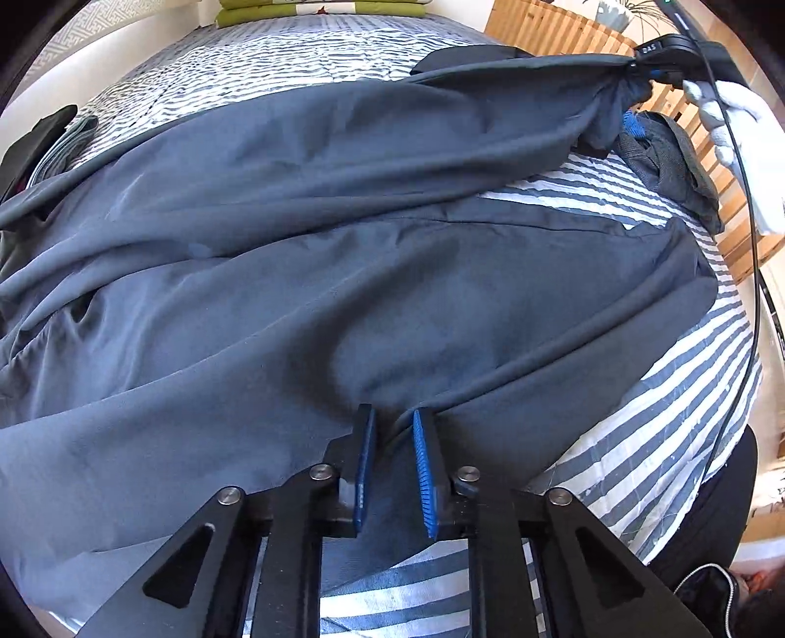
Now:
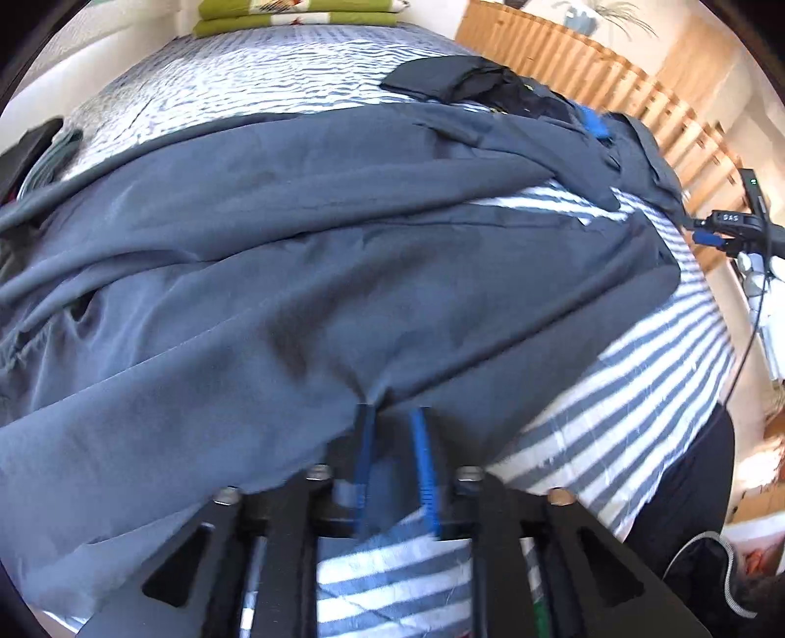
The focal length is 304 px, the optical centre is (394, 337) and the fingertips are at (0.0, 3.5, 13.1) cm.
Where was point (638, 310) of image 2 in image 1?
[679, 326]
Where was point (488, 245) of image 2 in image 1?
[532, 250]
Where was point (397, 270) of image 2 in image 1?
[434, 275]
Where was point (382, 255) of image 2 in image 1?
[417, 258]
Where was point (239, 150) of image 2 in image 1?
[255, 130]
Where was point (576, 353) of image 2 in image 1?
[618, 372]
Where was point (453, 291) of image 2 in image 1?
[495, 300]
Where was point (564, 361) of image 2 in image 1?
[606, 380]
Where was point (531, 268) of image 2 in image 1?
[574, 280]
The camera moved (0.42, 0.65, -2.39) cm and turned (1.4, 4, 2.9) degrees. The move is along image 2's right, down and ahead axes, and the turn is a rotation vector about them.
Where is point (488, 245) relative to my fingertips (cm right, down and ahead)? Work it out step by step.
In image 1: (532, 250)
Lens distortion: too large to triangulate
Estimated depth ~ 19.6 cm
Right of the camera ~ 6.5 cm
Down from the camera ~ -6.3 cm
Offset = (right, down, depth) - fingertips = (6.5, -6.3, 19.6) - (0.0, 3.5, 13.1) = (6.5, -9.8, 6.5) cm
Between the fingers? no
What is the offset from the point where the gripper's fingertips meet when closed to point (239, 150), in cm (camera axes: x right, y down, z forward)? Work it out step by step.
In image 1: (255, 130)
Lens distortion: too large to triangulate
Estimated depth ~ 18.7 cm
Right of the camera ~ -12.4 cm
Down from the camera ~ -15.0 cm
Offset = (right, down, depth) - fingertips = (-12.4, -15.0, 18.7) - (0.0, 3.5, 13.1) = (-12.4, -18.5, 5.6) cm
Between the fingers? no
